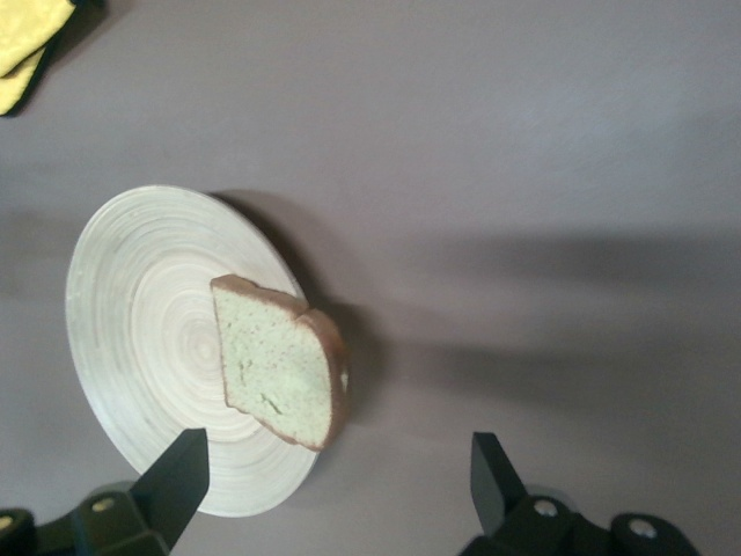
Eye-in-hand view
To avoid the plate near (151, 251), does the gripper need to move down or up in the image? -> down
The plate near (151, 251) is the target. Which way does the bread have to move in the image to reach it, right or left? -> left
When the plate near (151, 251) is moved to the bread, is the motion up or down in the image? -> down
